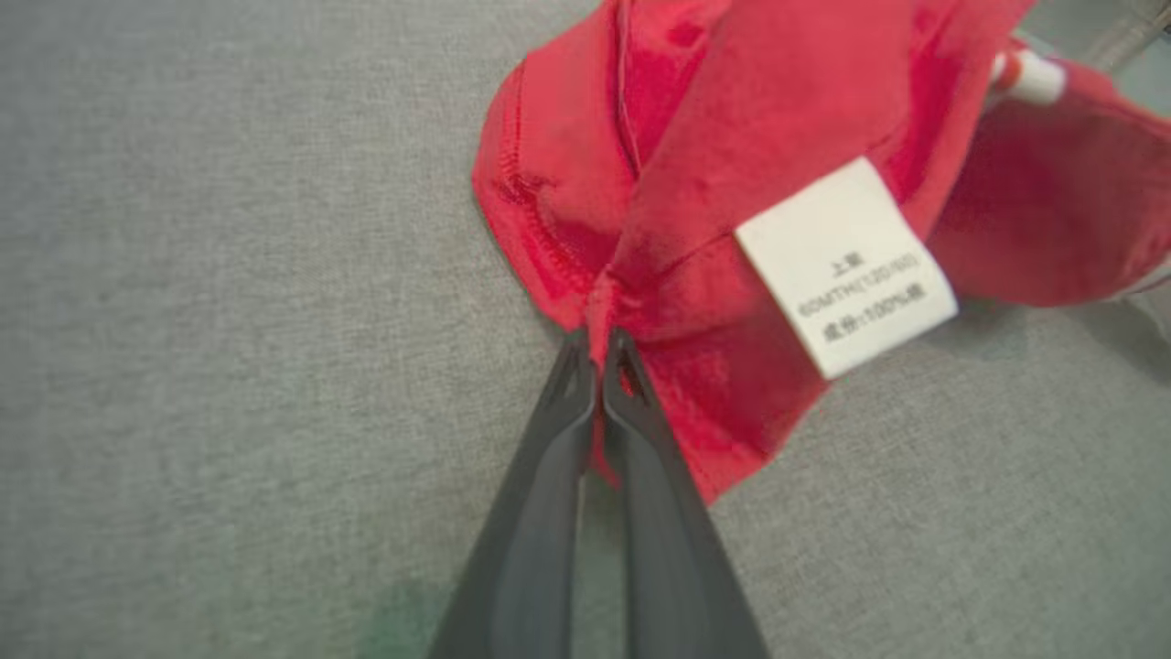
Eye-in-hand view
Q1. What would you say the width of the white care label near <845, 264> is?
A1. 1.0 inches.

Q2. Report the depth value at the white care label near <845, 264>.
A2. 3.0 inches.

